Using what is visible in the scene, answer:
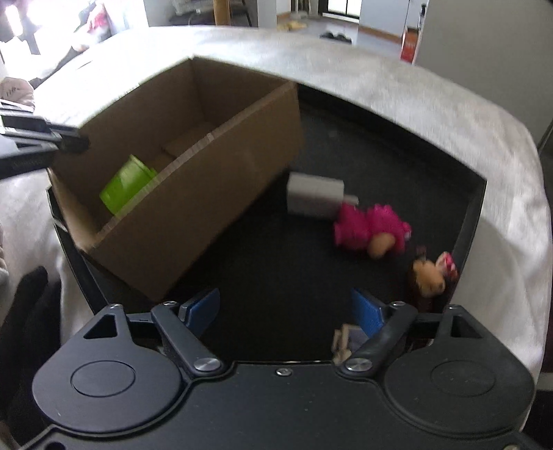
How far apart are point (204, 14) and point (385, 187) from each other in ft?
5.22

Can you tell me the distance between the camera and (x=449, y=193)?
0.786ft

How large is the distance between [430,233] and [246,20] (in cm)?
186.9

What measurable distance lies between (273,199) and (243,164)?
64mm

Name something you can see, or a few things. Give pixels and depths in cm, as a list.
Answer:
- pink doll (369, 228): 18.7 cm
- black tray (473, 204): 21.6 cm

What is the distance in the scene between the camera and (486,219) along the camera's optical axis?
0.748 feet

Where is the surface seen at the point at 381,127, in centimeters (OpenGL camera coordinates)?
(11.4, 11.6, -27.1)

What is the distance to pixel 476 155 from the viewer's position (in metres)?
0.29

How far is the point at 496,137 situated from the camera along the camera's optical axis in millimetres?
315

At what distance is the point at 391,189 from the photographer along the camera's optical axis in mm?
243

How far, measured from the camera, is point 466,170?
0.734 feet

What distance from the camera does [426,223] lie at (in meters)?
0.22

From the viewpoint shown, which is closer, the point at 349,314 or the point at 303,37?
the point at 349,314

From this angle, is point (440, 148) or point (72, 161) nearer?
point (72, 161)

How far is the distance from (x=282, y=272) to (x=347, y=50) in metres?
0.58

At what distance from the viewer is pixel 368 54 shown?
0.49 meters

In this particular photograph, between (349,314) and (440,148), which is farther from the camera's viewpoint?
(440,148)

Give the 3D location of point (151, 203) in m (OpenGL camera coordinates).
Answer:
(-0.075, 0.013, -0.131)
